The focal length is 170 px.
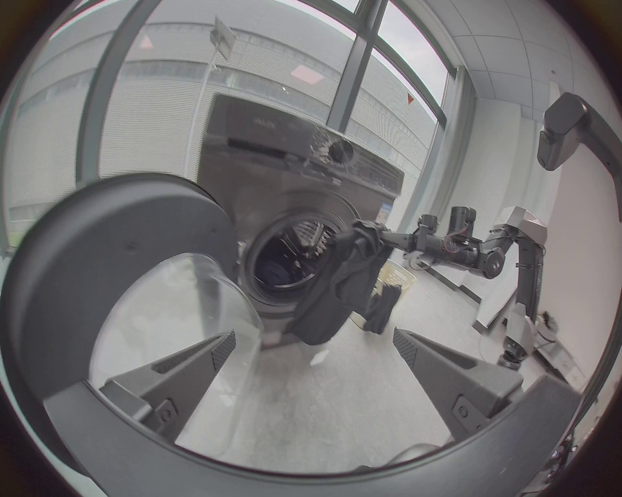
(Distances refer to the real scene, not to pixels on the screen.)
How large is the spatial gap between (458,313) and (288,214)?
2.126m

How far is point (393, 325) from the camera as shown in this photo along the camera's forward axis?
1026 mm

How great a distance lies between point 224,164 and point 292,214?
0.191 meters

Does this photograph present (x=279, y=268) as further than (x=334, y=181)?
Yes

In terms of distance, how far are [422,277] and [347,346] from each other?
5.902 feet

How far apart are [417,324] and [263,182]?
139.2 centimetres

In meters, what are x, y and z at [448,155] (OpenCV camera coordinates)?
(1.545, -1.039, 1.405)

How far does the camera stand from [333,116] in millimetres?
951

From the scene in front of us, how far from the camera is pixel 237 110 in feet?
0.777

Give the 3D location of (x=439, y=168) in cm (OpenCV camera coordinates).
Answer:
(146.9, -90.5, 150.9)

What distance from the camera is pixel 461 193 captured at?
1.753 m

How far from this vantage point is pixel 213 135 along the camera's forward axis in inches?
9.39

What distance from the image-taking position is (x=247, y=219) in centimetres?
36.0

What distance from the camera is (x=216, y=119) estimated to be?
0.227m

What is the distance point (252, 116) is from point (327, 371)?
90.6 cm

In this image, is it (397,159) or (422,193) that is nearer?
(397,159)

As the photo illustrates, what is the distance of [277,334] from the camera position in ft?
2.041

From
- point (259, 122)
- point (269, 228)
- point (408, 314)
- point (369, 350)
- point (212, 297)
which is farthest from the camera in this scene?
point (408, 314)

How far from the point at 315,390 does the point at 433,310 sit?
4.537ft

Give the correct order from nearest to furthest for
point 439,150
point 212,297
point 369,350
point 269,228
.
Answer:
1. point 212,297
2. point 269,228
3. point 369,350
4. point 439,150

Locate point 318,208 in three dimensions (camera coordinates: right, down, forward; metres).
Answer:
(0.019, -0.101, 0.433)

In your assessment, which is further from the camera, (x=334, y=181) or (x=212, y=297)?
(x=334, y=181)

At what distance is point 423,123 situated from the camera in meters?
1.385
